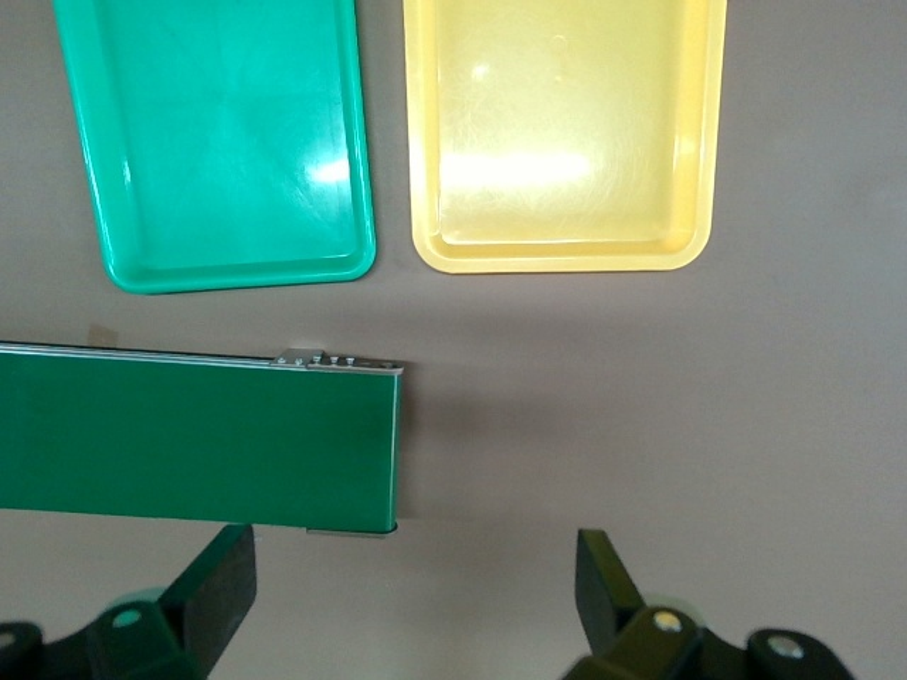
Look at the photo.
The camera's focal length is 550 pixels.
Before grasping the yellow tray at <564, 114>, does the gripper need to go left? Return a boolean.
false

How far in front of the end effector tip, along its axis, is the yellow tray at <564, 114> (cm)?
Looks like 35.3 centimeters.

